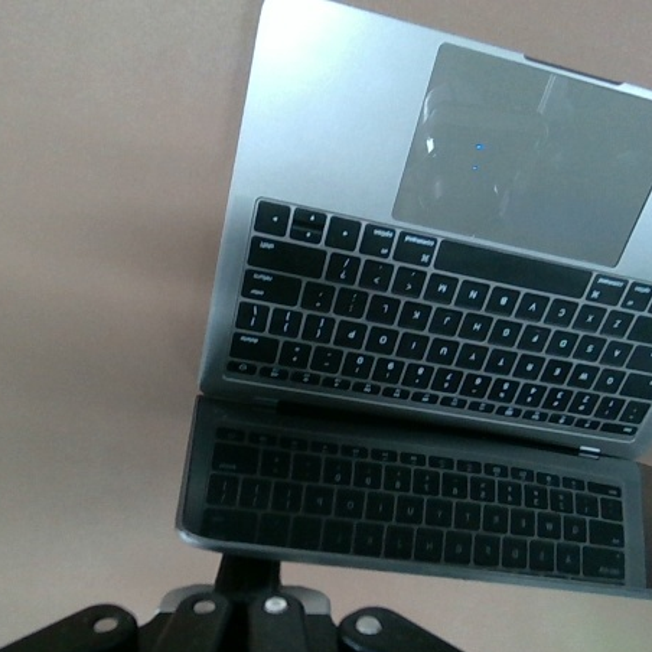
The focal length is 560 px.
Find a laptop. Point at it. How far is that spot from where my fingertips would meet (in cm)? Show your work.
Where the fingertips would meet: at (253, 563), depth ≈ 16.4 cm
Laptop: at (481, 266), depth ≈ 31.0 cm
Forward = object depth − fingertip depth = 31.0 − 16.4 = 14.6 cm
Right of the fingertips ≈ 11.7 cm
Down from the fingertips ≈ -11.0 cm
Total distance = √(forward² + right² + down²) = √(14.6² + 11.7² + (-11.0)²) = 21.7 cm
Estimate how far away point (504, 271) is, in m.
0.312
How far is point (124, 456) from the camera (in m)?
0.352
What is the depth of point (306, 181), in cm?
28.4
